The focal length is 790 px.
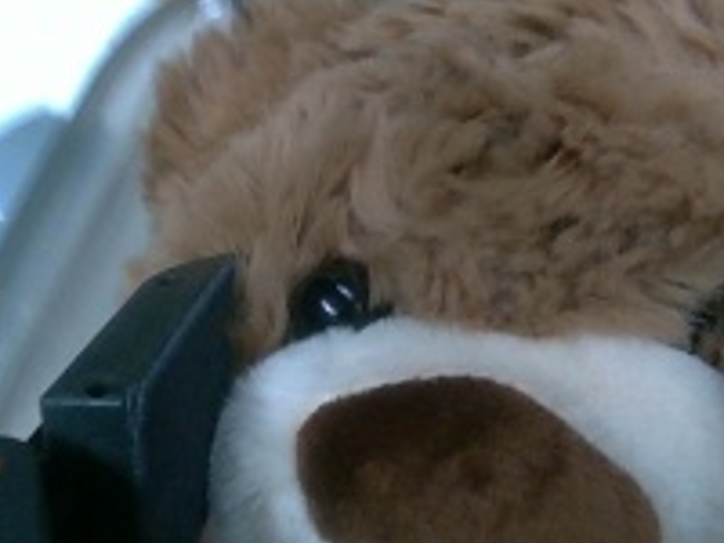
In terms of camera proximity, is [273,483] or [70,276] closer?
[273,483]

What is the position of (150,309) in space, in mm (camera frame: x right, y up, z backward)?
(-23, -4, -89)

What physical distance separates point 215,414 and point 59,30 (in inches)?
9.65

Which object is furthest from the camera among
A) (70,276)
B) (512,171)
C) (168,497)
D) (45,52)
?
(45,52)

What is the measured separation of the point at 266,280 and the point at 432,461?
3.3cm

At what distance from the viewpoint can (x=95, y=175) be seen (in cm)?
25.8

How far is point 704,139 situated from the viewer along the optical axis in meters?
0.103

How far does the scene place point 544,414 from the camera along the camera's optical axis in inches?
3.49

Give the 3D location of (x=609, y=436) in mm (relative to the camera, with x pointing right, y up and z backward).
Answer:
(28, -18, -86)

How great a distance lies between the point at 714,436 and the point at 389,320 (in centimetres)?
4.0

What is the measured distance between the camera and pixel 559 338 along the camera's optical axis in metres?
0.094

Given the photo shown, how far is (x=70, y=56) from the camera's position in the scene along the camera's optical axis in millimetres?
288

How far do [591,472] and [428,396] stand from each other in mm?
20

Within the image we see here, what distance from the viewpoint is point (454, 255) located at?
0.320 feet

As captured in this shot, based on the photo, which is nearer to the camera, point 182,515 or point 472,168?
point 182,515

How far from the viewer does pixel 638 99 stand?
0.105 m

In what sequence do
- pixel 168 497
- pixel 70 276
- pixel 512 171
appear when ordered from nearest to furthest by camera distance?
pixel 168 497, pixel 512 171, pixel 70 276

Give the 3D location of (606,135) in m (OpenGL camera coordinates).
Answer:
(0.032, 0.018, -0.102)

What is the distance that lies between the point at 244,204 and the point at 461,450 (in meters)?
0.046

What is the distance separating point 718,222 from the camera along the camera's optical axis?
9.8 cm

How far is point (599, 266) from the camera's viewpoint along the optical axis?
96mm

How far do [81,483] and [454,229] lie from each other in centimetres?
5.2

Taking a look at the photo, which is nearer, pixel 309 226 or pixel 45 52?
pixel 309 226
